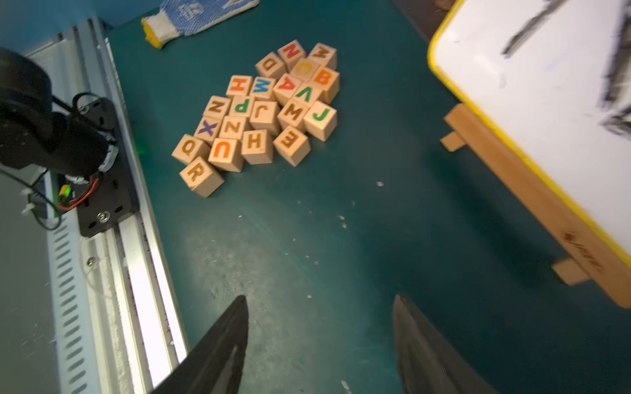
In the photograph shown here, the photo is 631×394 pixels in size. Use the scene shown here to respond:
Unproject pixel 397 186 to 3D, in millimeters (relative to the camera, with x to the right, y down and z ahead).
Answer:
(99, -2, 265)

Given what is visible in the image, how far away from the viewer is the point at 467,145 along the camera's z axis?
10.77 inches

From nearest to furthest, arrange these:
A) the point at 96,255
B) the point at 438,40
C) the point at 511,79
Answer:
the point at 511,79
the point at 438,40
the point at 96,255

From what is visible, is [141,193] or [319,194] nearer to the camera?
[319,194]

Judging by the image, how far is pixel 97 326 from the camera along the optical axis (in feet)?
0.795

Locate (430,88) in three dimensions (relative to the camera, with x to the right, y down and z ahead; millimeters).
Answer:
(162, -131, 308)

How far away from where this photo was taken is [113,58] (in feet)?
1.288

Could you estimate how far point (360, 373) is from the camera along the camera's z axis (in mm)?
210

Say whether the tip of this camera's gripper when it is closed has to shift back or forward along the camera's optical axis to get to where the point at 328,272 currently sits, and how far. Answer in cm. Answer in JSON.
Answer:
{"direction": "forward", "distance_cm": 14.7}

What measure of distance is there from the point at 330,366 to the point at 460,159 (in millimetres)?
259

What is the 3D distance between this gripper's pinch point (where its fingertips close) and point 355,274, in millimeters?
153

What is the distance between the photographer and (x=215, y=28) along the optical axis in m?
0.392

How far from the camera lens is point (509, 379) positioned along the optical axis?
19.8 centimetres

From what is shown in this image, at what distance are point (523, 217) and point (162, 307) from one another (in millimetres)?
408

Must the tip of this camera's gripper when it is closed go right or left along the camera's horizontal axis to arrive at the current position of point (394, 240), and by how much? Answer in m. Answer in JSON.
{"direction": "right", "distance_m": 0.085}

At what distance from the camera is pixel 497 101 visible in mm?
216

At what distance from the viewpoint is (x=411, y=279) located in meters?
0.231

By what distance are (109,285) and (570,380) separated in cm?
46.9

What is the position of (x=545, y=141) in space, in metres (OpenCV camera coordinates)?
(0.206, -0.039, 0.196)

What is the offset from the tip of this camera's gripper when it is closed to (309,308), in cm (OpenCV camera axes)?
(-1.0, 6.6, 13.7)

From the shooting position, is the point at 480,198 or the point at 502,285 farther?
the point at 480,198

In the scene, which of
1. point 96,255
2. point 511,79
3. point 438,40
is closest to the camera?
point 511,79

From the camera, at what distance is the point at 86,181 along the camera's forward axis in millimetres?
283

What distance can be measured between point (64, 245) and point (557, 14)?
553mm

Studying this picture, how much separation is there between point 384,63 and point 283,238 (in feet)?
0.905

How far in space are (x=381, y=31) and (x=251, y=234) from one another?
0.349 metres

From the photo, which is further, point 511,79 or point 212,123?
point 212,123
